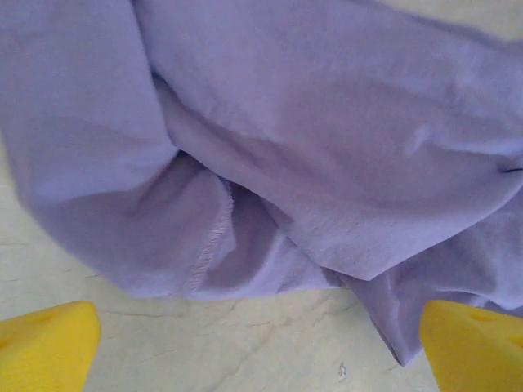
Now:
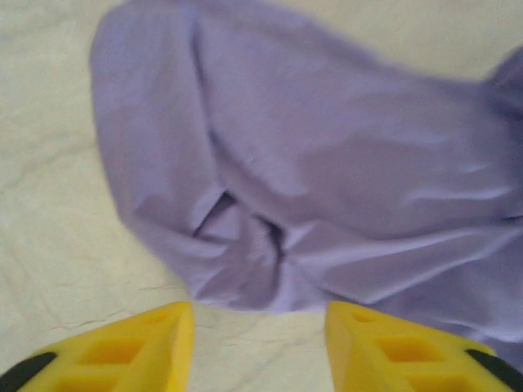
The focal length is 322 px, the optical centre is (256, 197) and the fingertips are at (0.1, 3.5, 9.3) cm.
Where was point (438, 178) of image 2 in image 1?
[441, 126]
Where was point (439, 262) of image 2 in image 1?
[447, 226]
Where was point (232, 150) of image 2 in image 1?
[185, 94]
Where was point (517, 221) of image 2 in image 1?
[520, 173]
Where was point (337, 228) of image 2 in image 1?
[330, 191]
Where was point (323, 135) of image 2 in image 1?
[303, 75]
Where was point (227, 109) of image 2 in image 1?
[175, 42]
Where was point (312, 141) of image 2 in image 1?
[290, 83]
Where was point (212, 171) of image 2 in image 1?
[157, 121]
